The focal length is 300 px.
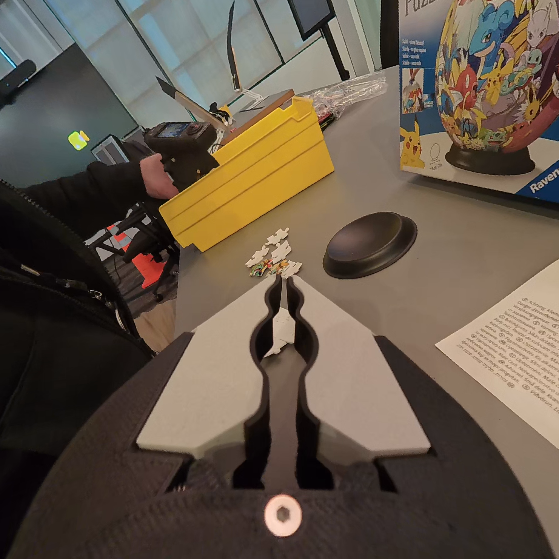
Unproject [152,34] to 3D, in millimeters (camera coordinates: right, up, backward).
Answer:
(-1596, 3064, -4191)

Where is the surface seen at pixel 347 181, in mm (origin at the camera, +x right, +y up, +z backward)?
(96, 134, -443)

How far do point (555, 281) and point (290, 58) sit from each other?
17.853 ft

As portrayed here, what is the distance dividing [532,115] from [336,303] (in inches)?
6.82

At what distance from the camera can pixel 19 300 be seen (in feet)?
0.74

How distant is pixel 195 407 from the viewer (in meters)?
0.07

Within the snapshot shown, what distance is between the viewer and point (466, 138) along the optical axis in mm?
248

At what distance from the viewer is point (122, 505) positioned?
0.05m

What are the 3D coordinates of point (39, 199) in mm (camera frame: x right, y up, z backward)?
(-415, 134, -549)

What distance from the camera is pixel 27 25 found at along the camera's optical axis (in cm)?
373.6

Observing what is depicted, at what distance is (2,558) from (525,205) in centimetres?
42.7

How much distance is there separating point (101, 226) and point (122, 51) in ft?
15.66

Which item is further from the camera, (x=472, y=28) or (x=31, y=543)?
(x=472, y=28)

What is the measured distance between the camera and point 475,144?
0.794 feet

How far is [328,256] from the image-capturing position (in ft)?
0.97

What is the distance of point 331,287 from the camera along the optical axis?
0.28 meters

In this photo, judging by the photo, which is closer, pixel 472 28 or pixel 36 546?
pixel 36 546

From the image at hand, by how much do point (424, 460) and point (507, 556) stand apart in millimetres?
17

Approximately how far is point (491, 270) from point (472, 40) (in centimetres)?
16.0

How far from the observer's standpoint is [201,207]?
49.9 centimetres
